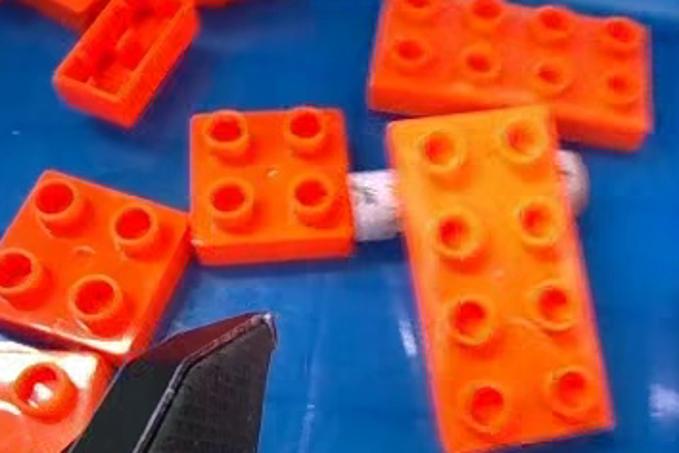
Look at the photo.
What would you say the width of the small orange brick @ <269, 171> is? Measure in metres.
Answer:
About 0.032 m.
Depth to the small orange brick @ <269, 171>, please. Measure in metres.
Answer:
0.160 m from the camera.
